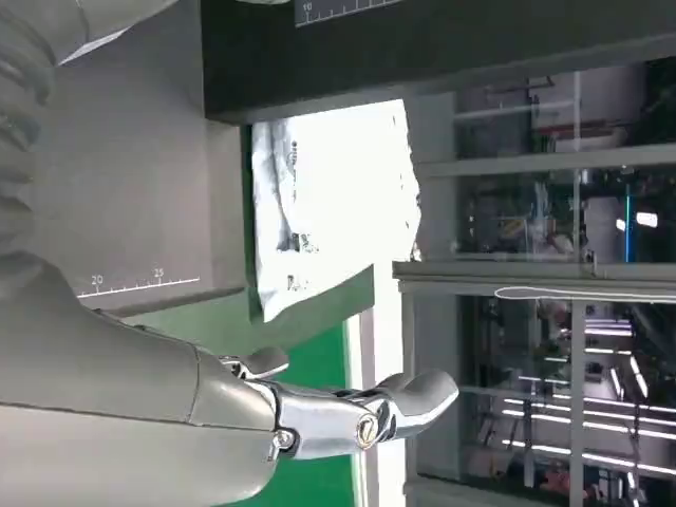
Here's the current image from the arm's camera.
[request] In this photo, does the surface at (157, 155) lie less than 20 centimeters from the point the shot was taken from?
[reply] no
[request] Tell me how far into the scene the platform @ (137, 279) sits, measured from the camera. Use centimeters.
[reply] roughly 31.6 centimeters
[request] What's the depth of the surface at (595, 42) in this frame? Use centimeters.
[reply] roughly 24.9 centimeters
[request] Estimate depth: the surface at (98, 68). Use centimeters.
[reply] roughly 29.1 centimeters
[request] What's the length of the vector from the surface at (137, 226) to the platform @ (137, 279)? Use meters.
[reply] roughly 0.037 meters
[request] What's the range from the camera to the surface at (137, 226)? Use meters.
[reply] roughly 0.316 meters
